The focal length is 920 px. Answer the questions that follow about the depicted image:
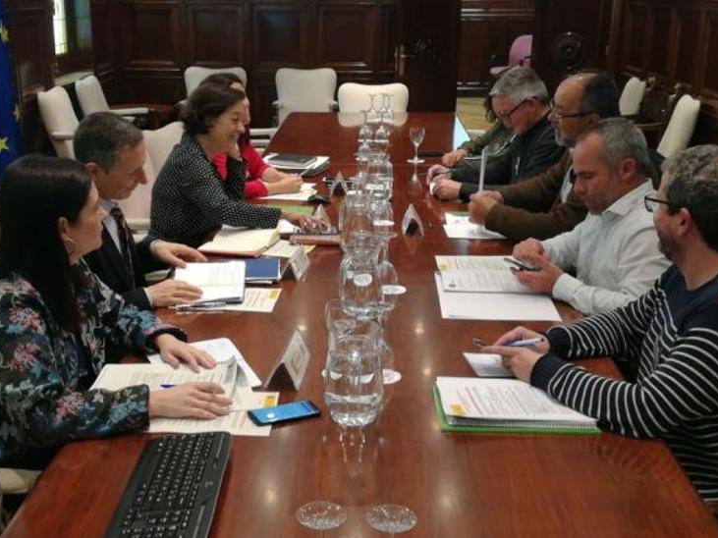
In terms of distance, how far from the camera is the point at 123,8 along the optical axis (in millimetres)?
7569

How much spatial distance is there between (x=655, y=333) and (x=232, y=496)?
1008 millimetres

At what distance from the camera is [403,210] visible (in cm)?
354

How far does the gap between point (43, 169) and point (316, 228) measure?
1.37m

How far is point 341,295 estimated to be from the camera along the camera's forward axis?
231cm

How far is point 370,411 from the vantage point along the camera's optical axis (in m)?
1.65

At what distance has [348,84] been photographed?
6391 millimetres

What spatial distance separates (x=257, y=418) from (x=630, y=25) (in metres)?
6.68

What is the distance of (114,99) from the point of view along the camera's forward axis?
25.2 ft

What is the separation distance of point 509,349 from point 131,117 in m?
5.31

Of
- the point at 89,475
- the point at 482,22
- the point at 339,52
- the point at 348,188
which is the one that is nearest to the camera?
the point at 89,475

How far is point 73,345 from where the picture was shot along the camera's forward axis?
6.15 ft

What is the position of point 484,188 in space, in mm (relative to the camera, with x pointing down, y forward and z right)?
(-321, 3745, 502)

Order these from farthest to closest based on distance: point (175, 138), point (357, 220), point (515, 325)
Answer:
point (175, 138) → point (357, 220) → point (515, 325)

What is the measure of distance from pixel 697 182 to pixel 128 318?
1226 mm

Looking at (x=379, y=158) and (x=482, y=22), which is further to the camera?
(x=482, y=22)

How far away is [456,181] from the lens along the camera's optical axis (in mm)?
4205

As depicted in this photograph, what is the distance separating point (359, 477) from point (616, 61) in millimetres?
6926

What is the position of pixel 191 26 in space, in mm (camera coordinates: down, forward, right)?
(-2040, 7671, -1410)

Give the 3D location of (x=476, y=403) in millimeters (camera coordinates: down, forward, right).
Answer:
(252, 1756, 221)

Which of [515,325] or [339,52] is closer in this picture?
[515,325]

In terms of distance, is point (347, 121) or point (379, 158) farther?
point (347, 121)

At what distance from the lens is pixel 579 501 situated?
1.45m
